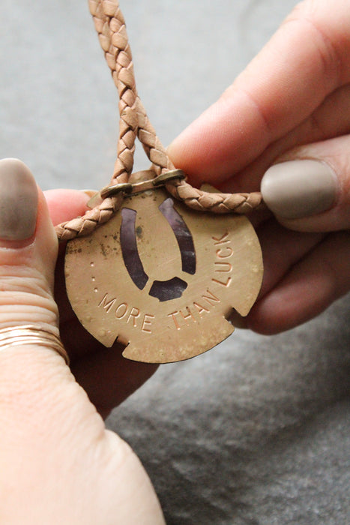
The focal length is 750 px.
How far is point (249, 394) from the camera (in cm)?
18.1
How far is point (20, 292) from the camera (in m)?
0.14
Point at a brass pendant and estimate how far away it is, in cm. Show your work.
Position in the image: (163, 278)
Opposite edges: (68, 292), (261, 263)
Size in pixels = sqrt((261 - 68)^2 + (292 - 263)^2) = 195 px
True size: about 3.8 cm
Depth = focal length * true size / size in pixels = 750 * 3.8 / 195 = 14.6 cm
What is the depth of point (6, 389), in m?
0.13
